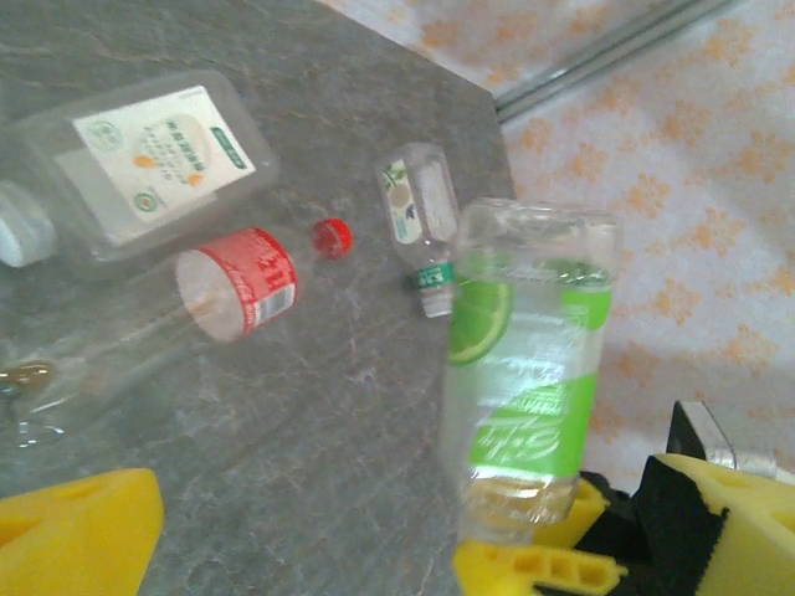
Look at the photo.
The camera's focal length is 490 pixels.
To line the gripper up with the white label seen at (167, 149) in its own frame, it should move 13.3 centimetres to the left and 2.8 centimetres up.
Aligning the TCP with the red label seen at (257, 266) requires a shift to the left.
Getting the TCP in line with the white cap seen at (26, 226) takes 17.5 centimetres to the left and 0.4 centimetres up.
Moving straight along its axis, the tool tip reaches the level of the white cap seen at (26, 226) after 14.8 centimetres.
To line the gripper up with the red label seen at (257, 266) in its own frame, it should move 8.5 centimetres to the left and 3.8 centimetres down.
